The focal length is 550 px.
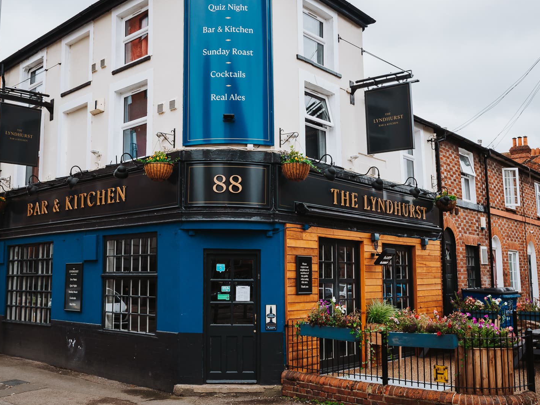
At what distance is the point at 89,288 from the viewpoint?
40.1 ft

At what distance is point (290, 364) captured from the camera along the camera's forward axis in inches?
408

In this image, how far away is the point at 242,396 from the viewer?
975 cm

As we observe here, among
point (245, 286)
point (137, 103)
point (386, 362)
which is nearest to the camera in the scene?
point (386, 362)

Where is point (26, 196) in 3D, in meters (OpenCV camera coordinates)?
(-6.55, -0.17, 14.45)

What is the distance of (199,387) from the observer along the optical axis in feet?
32.3

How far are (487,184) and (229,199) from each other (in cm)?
1198

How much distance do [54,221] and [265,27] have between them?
693 centimetres

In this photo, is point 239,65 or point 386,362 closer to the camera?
point 386,362

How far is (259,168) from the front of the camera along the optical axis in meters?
10.4

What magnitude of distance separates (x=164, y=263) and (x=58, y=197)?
14.6 feet

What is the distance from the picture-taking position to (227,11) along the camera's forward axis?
10.9 metres

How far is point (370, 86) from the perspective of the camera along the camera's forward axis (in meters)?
13.3

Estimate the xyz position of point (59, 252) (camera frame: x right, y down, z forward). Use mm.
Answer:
(-5135, 1214, 13171)

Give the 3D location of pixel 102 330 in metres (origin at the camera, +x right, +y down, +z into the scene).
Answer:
(-3.59, 2.76, 11.70)

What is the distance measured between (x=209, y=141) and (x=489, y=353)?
5892 millimetres

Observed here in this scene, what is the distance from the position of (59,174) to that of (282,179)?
21.1ft

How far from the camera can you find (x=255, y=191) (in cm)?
1033

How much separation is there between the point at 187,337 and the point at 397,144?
6226 millimetres

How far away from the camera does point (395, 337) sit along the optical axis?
9.04 meters

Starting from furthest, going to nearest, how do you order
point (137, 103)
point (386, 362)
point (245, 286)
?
point (137, 103) > point (245, 286) > point (386, 362)

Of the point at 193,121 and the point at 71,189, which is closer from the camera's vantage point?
the point at 193,121

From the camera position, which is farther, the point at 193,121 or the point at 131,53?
the point at 131,53
